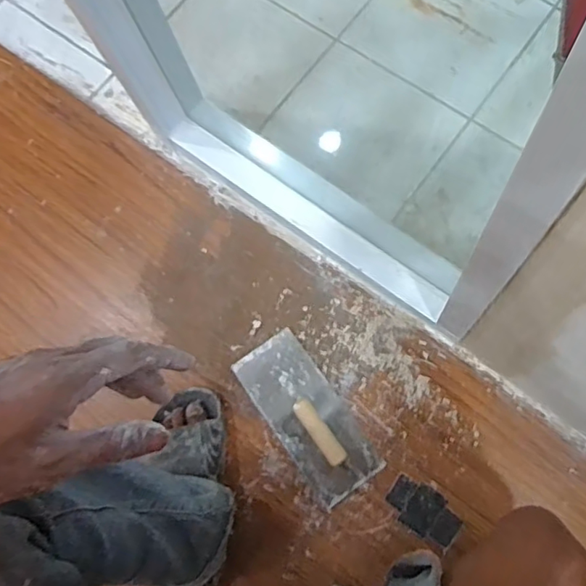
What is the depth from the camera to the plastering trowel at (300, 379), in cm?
86.9
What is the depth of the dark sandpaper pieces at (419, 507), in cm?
86.2
